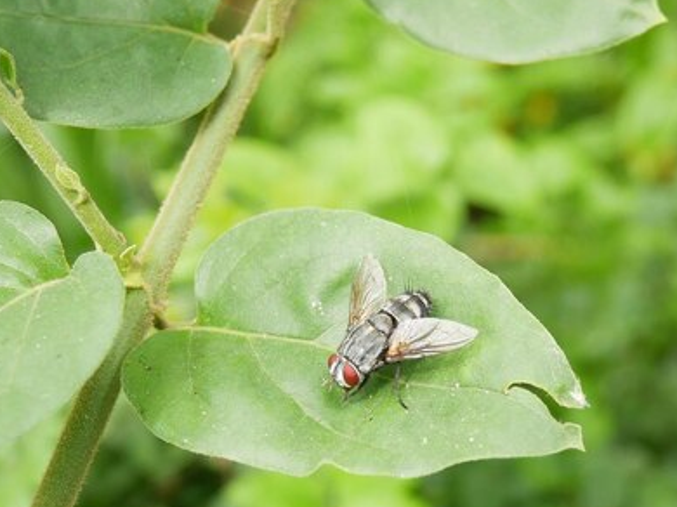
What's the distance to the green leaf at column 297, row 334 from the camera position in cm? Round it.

approximately 17 cm

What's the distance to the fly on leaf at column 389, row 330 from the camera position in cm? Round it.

approximately 17 cm

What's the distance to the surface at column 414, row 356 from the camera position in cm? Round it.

approximately 17 cm

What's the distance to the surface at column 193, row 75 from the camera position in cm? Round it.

approximately 19 cm

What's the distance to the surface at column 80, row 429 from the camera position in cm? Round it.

approximately 17 cm

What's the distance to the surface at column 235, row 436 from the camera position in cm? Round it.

approximately 17 cm

